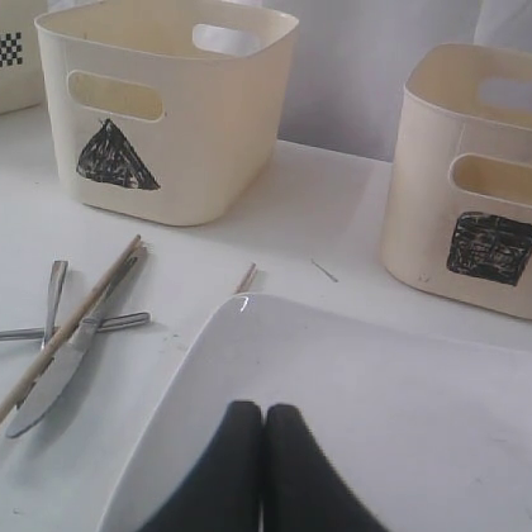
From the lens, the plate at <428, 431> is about 36.3 cm away.
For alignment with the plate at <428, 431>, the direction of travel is right.
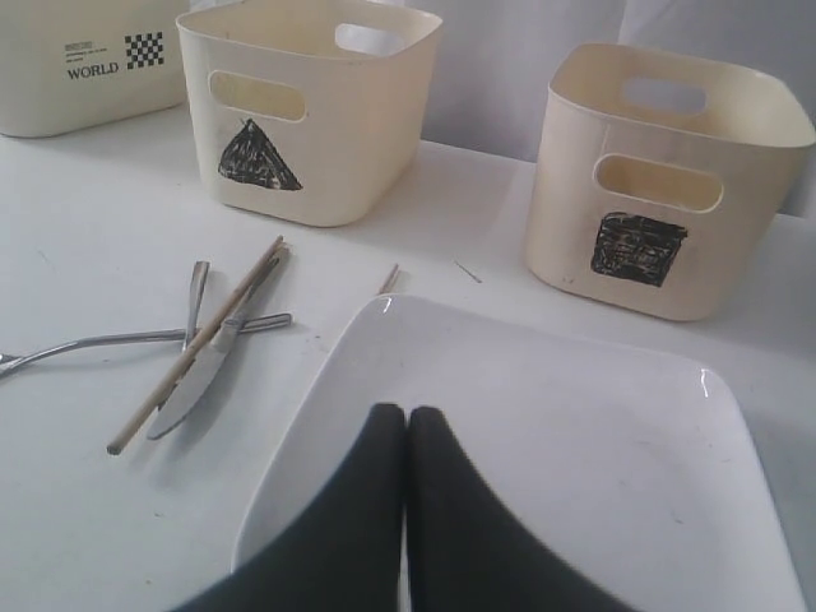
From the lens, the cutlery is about 38.1 cm away.
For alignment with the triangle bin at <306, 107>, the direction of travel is left.
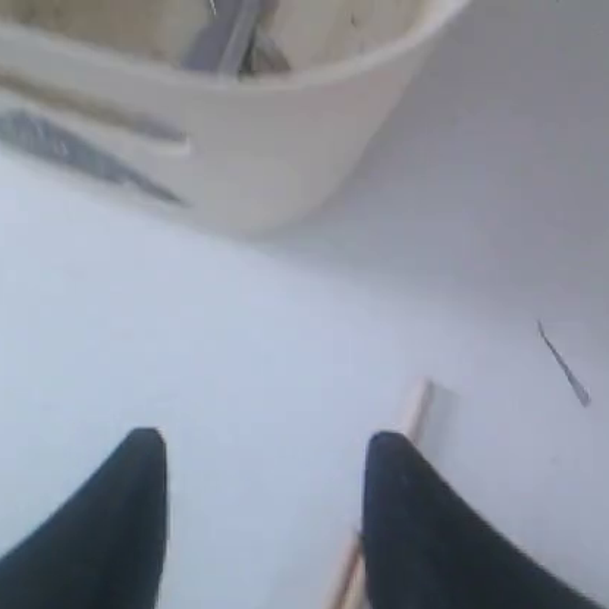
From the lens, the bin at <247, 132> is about 15.5 cm away.
